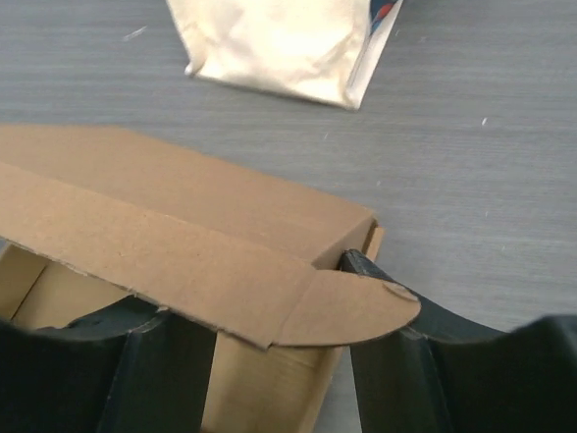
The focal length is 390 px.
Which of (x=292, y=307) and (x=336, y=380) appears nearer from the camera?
(x=292, y=307)

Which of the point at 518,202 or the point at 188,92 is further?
the point at 188,92

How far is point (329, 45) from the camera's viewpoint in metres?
0.252

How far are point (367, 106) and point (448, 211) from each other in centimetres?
9.8

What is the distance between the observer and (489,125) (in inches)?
10.48

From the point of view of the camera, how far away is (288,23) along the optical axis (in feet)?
0.807

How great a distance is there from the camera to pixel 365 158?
0.873 feet

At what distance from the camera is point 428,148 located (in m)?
0.264

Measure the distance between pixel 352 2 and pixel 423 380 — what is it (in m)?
0.227

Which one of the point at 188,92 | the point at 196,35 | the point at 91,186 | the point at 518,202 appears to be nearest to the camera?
the point at 91,186

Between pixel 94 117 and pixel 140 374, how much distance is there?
11.66 inches

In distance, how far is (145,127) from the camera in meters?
0.299

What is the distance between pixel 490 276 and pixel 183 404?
194 mm

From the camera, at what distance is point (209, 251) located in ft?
0.305

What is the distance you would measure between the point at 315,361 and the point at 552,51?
28.6 cm

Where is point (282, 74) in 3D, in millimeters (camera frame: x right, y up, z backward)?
(-5, 101, -270)

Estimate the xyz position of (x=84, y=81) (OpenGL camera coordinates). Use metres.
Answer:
(-0.176, 0.117, -0.328)

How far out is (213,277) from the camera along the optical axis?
88mm

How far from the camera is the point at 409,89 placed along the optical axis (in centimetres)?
28.6

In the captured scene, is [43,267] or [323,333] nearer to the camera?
[323,333]

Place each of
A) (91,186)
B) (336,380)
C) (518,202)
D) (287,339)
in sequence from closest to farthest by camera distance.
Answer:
1. (287,339)
2. (91,186)
3. (336,380)
4. (518,202)

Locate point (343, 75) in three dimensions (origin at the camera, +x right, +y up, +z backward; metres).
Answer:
(0.038, 0.098, -0.264)

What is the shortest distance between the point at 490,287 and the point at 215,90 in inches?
9.50
